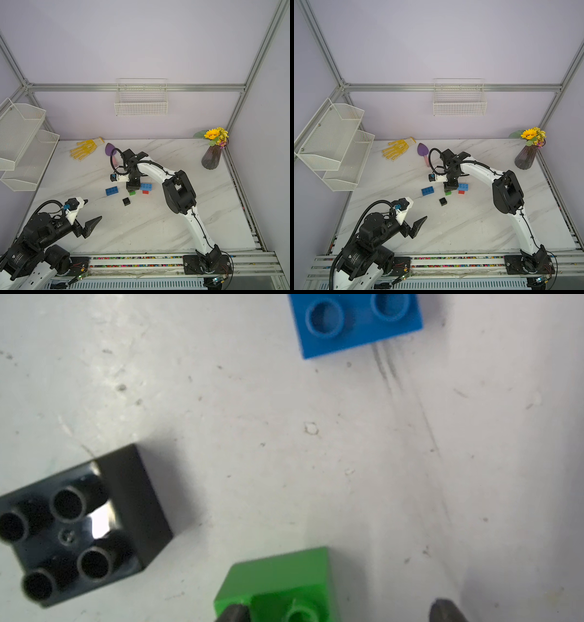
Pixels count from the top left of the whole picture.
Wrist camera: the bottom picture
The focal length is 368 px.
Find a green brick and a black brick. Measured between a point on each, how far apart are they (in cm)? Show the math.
Green brick: at (284, 580), depth ≈ 10.3 cm
Black brick: at (79, 526), depth ≈ 9.9 cm
Offset across the image ≈ 5.7 cm
Depth offset = 10.3 - 9.9 = 0.4 cm
Straight-line distance = sqrt(offset across the image^2 + depth offset^2) = sqrt(5.7^2 + 0.4^2) = 5.7 cm
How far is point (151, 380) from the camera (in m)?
0.11
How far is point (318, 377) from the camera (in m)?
0.11
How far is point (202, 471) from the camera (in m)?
0.12
